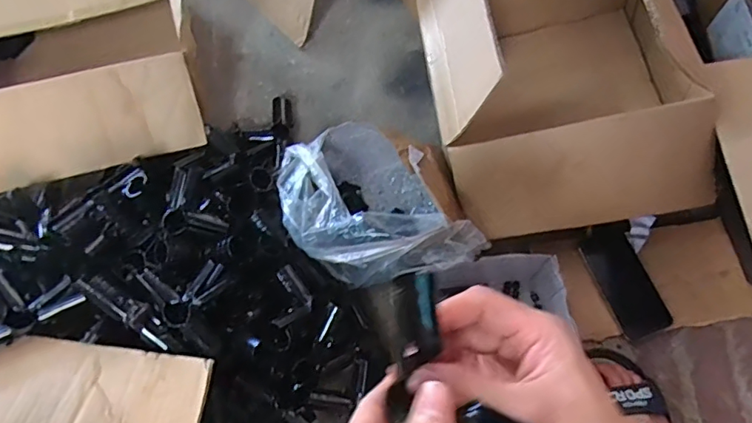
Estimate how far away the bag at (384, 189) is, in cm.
67.7
